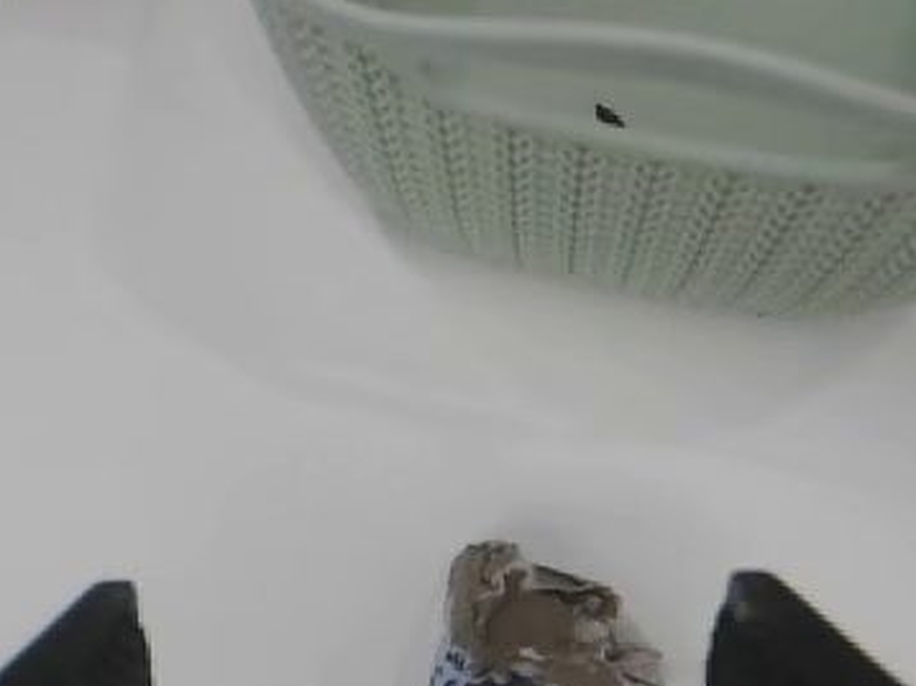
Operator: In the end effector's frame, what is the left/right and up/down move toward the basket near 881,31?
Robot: right by 10.2 cm, up by 2.2 cm
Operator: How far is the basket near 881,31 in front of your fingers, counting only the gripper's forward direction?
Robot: 17.4 cm
